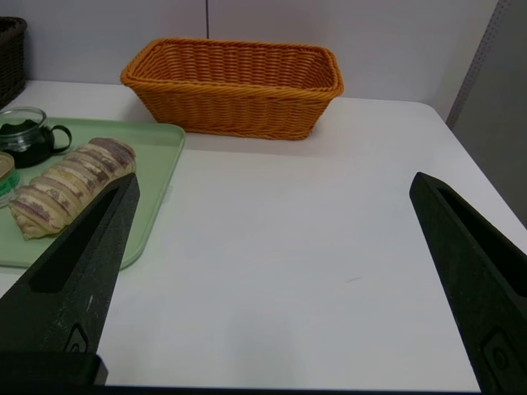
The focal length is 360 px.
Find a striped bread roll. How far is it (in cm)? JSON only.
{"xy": [50, 201], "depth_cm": 33.8}
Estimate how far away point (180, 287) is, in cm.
31.4
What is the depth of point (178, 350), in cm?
26.9
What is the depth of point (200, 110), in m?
0.483
